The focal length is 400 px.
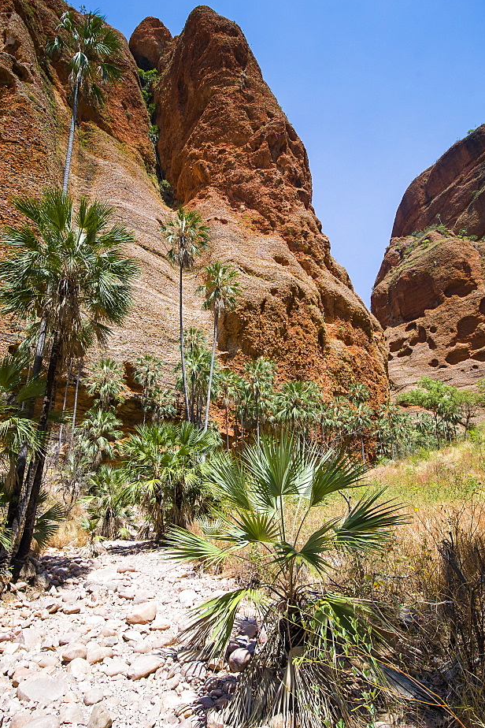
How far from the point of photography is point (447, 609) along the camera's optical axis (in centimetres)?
349

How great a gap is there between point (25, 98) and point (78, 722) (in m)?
41.0

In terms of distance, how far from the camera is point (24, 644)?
4.74 m

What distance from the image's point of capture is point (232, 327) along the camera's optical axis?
35793 mm

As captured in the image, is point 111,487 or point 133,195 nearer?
point 111,487

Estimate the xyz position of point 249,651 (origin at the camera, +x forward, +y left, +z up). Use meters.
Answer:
(4.11, -0.08, -2.99)

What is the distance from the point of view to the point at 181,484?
1072 centimetres

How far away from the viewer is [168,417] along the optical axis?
99.2 feet

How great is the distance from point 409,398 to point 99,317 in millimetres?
57371

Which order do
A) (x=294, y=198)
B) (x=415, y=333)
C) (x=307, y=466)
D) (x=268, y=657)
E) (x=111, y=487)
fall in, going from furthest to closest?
(x=415, y=333) > (x=294, y=198) > (x=111, y=487) > (x=307, y=466) > (x=268, y=657)

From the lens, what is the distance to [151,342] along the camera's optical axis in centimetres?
3108

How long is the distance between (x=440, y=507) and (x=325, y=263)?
46.2 metres

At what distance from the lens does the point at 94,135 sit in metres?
43.7

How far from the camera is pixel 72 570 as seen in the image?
784 cm

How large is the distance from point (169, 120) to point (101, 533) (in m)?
57.0

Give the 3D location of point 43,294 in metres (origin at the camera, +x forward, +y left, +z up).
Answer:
(7.91, 3.91, 1.37)

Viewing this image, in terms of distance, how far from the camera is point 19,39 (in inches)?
1354

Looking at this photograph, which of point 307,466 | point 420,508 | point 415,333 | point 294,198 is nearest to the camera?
point 307,466

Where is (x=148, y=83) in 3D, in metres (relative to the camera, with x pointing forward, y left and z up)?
(60.55, 14.04, 41.91)

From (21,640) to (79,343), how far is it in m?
4.94

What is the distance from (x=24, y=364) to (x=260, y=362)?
2715cm

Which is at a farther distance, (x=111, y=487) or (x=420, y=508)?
(x=111, y=487)

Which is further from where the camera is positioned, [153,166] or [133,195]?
[153,166]
